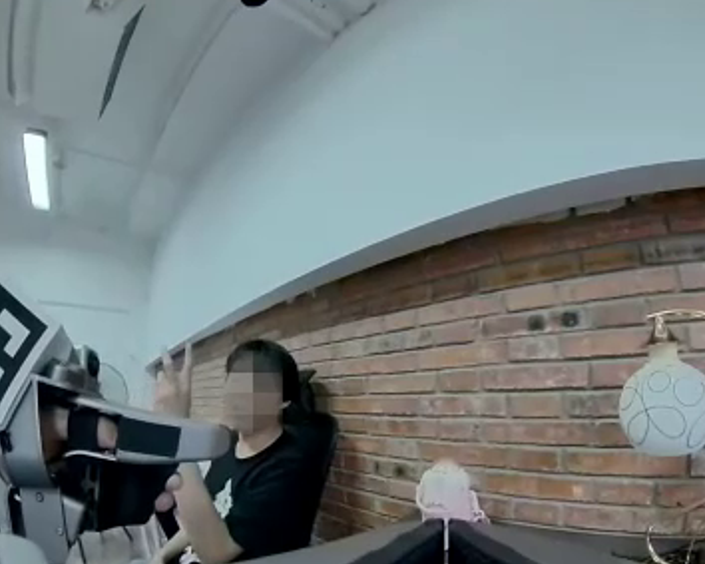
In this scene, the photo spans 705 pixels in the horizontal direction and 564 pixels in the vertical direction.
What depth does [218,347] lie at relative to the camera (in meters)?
1.815

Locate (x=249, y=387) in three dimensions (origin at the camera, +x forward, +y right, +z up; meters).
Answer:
(0.770, -0.275, -0.256)

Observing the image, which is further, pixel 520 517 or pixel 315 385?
pixel 315 385

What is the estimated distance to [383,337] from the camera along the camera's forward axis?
0.837 meters

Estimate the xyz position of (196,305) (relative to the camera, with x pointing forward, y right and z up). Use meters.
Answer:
(1.838, -0.931, -0.104)

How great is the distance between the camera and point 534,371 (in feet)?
1.650

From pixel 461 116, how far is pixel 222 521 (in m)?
1.009

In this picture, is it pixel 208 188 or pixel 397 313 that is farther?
pixel 208 188

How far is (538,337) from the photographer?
51.9cm

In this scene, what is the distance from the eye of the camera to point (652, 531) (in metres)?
0.226

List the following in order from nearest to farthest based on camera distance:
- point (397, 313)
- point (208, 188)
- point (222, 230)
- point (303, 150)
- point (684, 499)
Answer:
point (684, 499) < point (397, 313) < point (303, 150) < point (222, 230) < point (208, 188)

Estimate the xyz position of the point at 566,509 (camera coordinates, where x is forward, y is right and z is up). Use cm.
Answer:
(36.0, 38.9, -42.3)

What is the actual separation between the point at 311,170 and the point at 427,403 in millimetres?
862

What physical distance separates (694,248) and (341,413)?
3.261 ft

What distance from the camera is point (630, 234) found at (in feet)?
1.436

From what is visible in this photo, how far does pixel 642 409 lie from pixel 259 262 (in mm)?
1236

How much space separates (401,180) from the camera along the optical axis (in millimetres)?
748

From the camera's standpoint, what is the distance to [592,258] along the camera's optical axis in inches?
18.99

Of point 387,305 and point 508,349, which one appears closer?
point 508,349

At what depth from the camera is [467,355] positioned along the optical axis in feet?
2.065

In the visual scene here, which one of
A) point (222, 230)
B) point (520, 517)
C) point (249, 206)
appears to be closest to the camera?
point (520, 517)

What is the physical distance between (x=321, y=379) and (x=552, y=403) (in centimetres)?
74.1

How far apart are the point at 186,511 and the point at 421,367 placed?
1.974 ft
